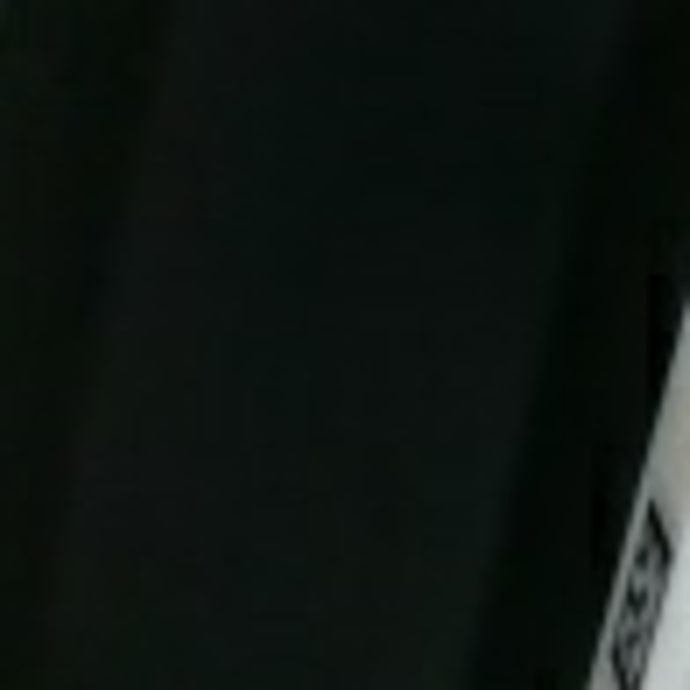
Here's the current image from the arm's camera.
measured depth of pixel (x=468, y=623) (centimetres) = 22.1
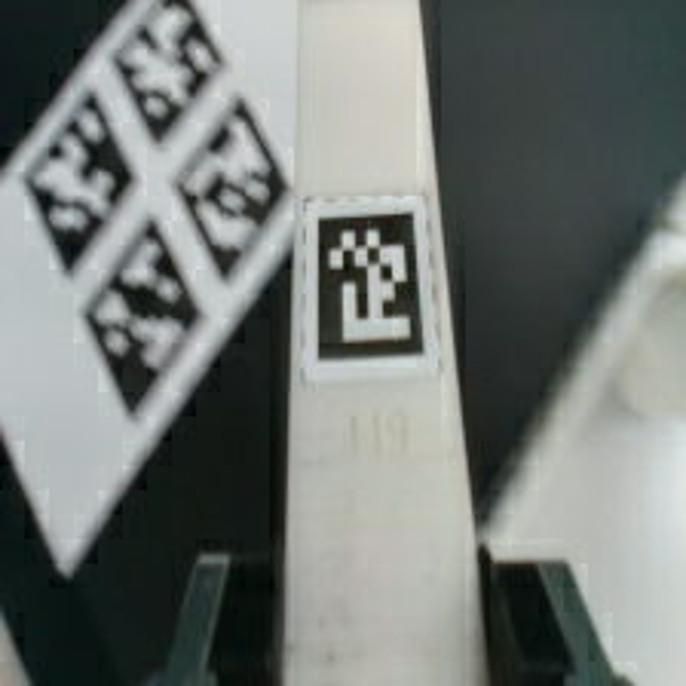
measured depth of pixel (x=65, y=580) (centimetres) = 24.7
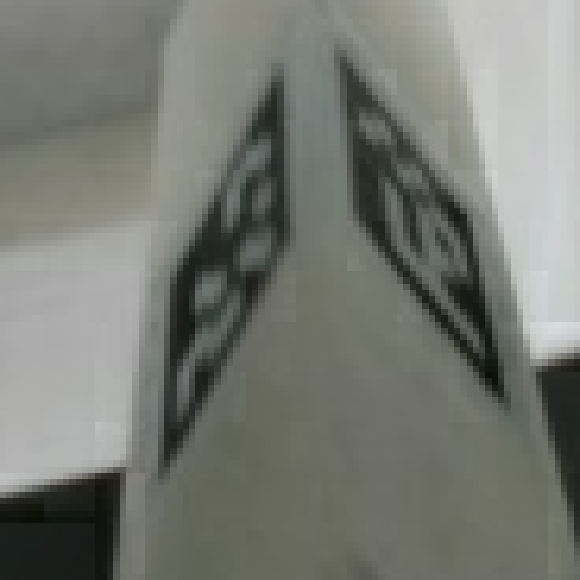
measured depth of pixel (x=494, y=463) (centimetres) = 8.9
